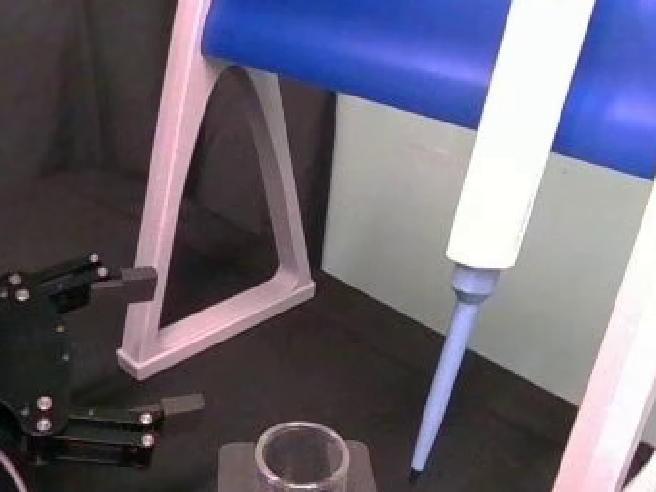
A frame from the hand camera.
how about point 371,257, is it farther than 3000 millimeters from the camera no
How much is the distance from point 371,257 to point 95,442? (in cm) ~75.5 centimeters
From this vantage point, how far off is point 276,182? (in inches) ~21.1 inches
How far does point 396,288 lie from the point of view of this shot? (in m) ~1.035 meters
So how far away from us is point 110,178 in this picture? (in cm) ~78.4 centimeters
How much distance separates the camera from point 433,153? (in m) ~0.909 meters
